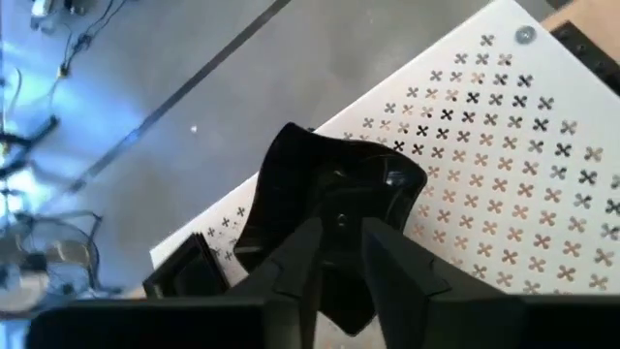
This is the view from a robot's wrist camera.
The Euclidean distance from the gripper fingertips to the wavy plate at (333,209) is 0.058 m.
